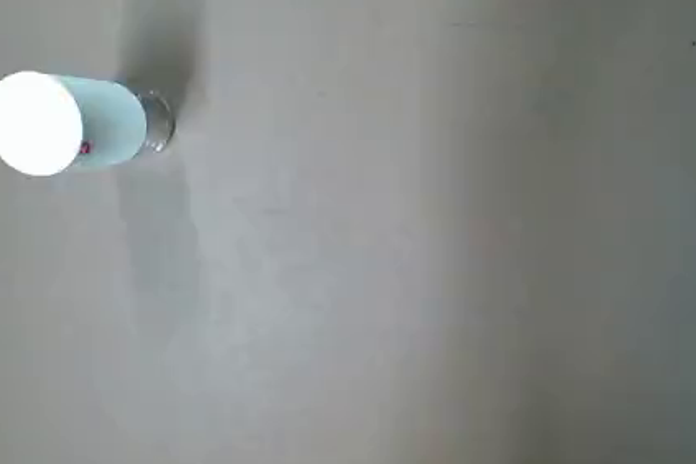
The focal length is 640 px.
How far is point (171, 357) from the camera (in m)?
0.603
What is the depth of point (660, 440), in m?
0.605
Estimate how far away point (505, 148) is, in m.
0.535
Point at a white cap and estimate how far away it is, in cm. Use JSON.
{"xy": [35, 125], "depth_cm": 37.4}
